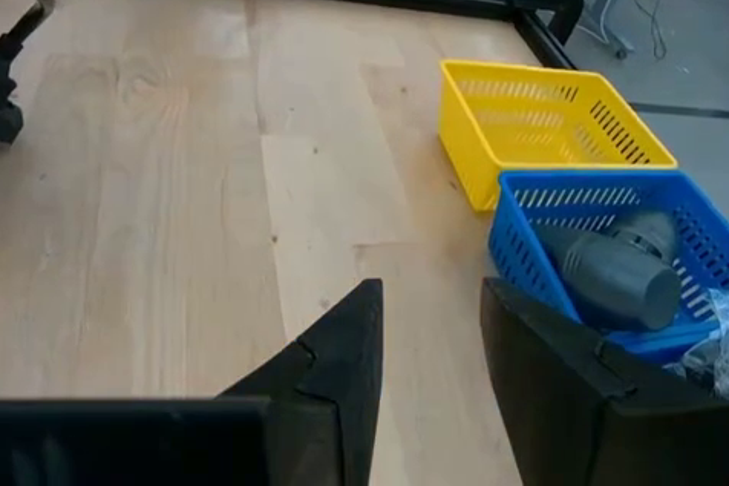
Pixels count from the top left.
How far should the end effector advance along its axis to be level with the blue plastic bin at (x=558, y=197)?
204 mm
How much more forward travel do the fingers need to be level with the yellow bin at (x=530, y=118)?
323 mm
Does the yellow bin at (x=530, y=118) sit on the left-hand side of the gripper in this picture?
no
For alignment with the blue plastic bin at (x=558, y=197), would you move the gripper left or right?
right
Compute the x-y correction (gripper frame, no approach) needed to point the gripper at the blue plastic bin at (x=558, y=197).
right: 102 mm, down: 46 mm
